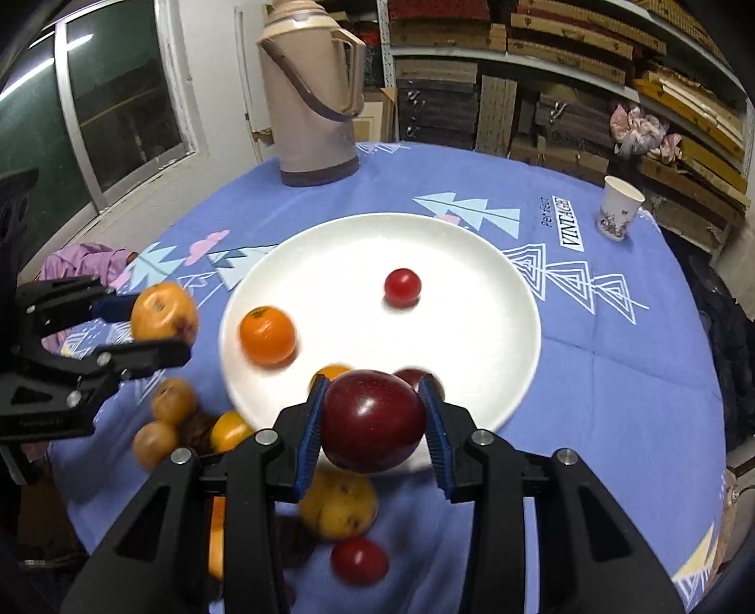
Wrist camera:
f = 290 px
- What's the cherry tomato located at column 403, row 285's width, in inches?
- roughly 1.2 in
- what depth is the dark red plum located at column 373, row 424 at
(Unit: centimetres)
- roughly 8.8 cm
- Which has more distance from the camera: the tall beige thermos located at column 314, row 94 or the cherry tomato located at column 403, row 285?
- the tall beige thermos
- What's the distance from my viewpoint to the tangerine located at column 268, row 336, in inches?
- roughly 7.8 in
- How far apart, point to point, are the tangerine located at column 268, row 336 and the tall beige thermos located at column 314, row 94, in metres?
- roughly 0.397 m
